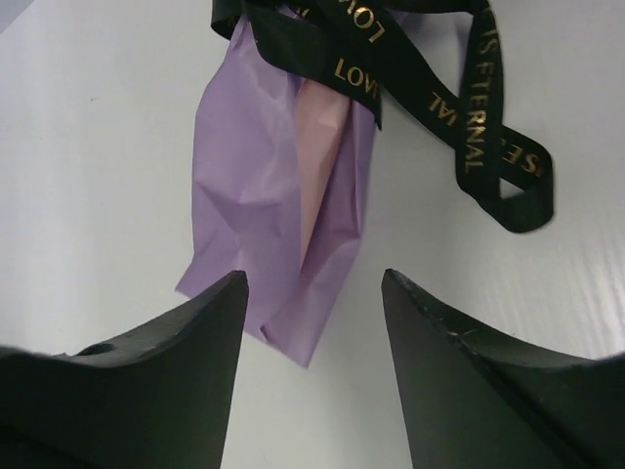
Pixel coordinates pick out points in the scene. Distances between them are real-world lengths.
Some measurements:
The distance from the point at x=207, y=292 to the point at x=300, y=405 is 179 mm.
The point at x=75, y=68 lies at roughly 420 mm from the camera.
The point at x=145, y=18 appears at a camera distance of 366 mm.
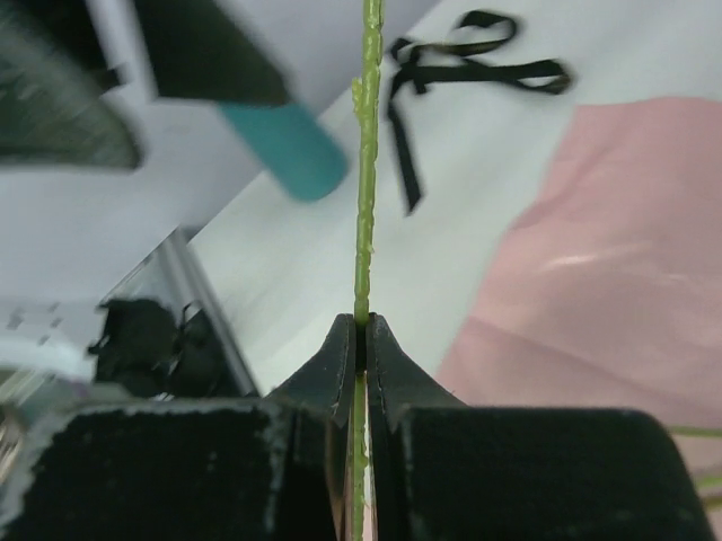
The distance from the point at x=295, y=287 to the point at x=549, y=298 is 293 mm.
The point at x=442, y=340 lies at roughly 413 mm from the camera.
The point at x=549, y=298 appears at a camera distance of 380 mm.
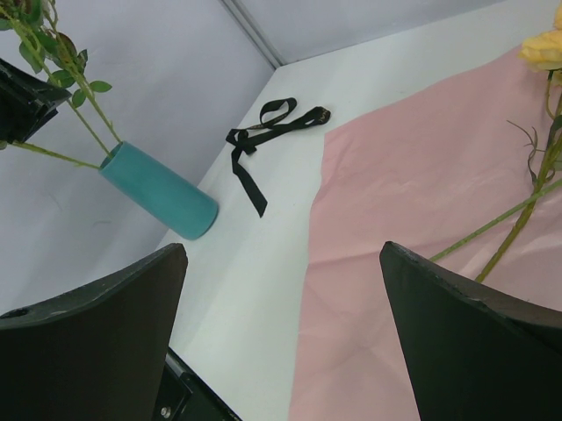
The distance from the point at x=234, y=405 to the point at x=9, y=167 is 587 mm.
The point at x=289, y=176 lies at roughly 612 mm from the camera.
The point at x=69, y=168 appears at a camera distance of 685 mm.
